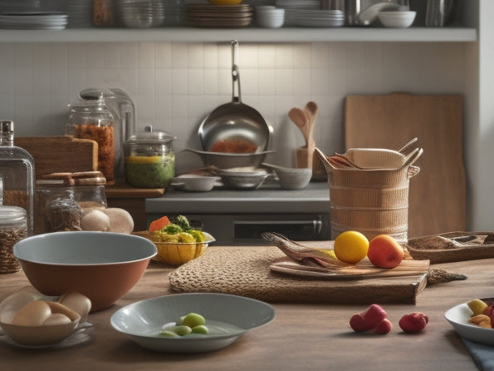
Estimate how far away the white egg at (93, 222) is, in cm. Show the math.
Endpoints: (80, 221), (110, 221)
Real span ≈ 7.0 cm
Span in the image = 110 − 80 = 30 px
Focal length ≈ 930 px
Depth = focal length × real span ÷ span in the image = 930 × 7.0 ÷ 30 = 217.0 cm
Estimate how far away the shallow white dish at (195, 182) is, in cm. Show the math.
Endpoints: (171, 183), (220, 183)
Real span ≈ 19.6 cm
Span in the image = 220 − 171 = 49 px
Depth = focal length × real span ÷ span in the image = 930 × 19.6 ÷ 49 = 372.0 cm
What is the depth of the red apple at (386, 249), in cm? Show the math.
Endpoints: (367, 251), (404, 252)
Real span ≈ 7.9 cm
Span in the image = √((404 − 367)² + (252 − 251)²) = 37 px
Depth = focal length × real span ÷ span in the image = 930 × 7.9 ÷ 37 = 198.6 cm
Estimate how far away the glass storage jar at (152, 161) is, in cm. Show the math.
Endpoints: (149, 126), (149, 188)
Real span ≈ 25.4 cm
Span in the image = 188 − 126 = 62 px
Depth = focal length × real span ÷ span in the image = 930 × 25.4 ÷ 62 = 381.0 cm
